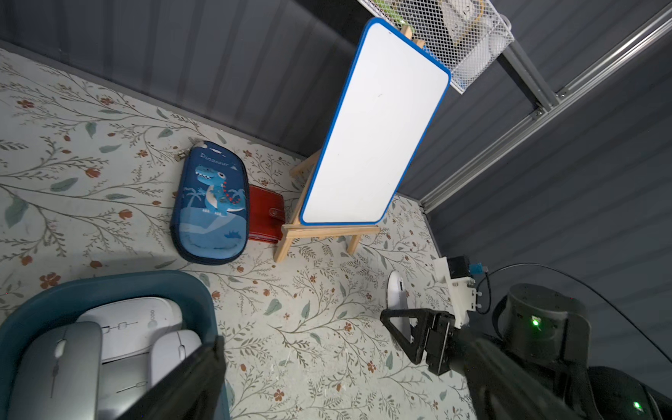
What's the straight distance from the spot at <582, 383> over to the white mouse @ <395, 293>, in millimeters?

Just about 211 millimetres.

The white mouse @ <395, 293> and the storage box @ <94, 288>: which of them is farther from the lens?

The white mouse is the more distant one.

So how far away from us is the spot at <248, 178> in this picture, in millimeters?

Estimated at 530 millimetres.

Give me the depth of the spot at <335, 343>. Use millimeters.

Around 446 millimetres.

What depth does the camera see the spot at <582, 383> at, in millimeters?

About 243 millimetres.

